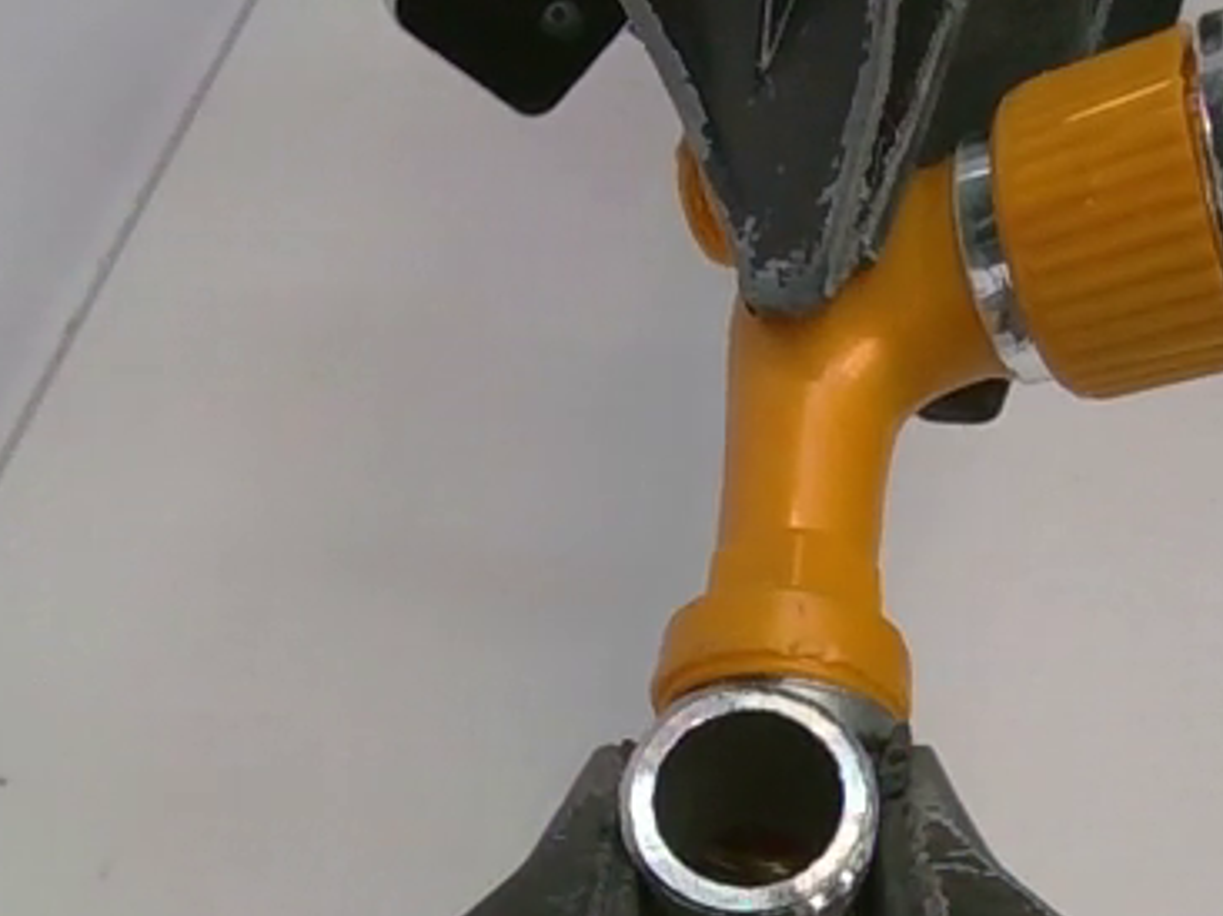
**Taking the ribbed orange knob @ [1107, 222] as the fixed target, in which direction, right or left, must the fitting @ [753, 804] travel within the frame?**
right

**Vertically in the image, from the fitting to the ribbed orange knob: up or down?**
up

